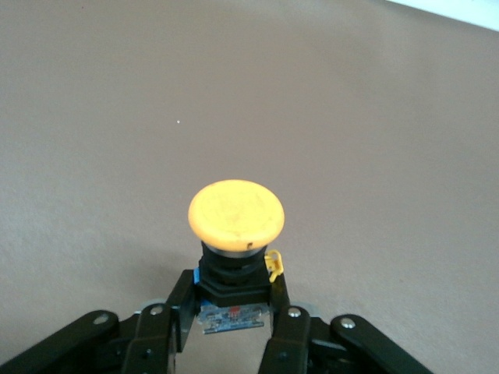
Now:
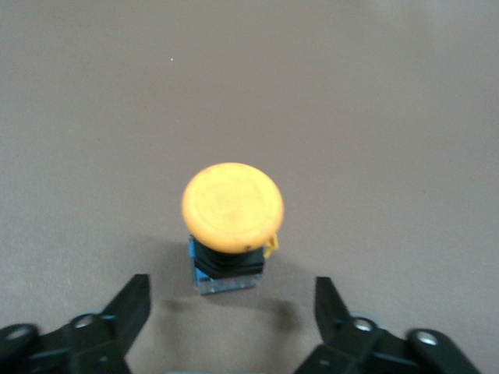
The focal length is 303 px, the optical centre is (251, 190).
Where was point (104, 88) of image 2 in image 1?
[112, 154]
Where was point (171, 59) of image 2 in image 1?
[178, 120]
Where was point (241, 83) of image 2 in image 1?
[243, 151]
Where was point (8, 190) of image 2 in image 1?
[26, 270]
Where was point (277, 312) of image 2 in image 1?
out of view
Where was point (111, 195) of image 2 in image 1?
[118, 278]
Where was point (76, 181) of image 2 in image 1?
[86, 262]
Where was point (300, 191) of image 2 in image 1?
[289, 278]
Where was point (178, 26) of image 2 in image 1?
[185, 77]
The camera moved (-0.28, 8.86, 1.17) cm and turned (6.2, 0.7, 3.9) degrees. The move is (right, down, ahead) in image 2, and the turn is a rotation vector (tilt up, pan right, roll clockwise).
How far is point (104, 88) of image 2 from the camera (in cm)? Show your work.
In image 1: (112, 154)
Lens distortion: small
With the camera's turn undone = (112, 154) rotated by (-6.2, -0.7, -3.9) degrees = (107, 196)
Disparity in y = 196 - 88 = 108 px
Pixels from centre = 196 - 190 = 6 px
Depth = (focal length * move down - pixels from centre * move ahead) / disparity = (303 * 8.86 - 6 * 1.17) / 108 = (2684.58 - 7.02) / 108 = 2677.56 / 108 = 24.8 cm
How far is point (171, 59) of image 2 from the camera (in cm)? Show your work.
In image 1: (178, 120)
Lens distortion: small
With the camera's turn undone = (178, 120) rotated by (-6.2, -0.7, -3.9) degrees = (172, 159)
Disparity in y = 159 - 59 = 100 px
Pixels from centre = 159 - 190 = -31 px
Depth = (focal length * move down - pixels from centre * move ahead) / disparity = (303 * 8.86 - (-31) * 1.17) / 100 = (2684.58 - (-36.27)) / 100 = 2720.85 / 100 = 27.2 cm
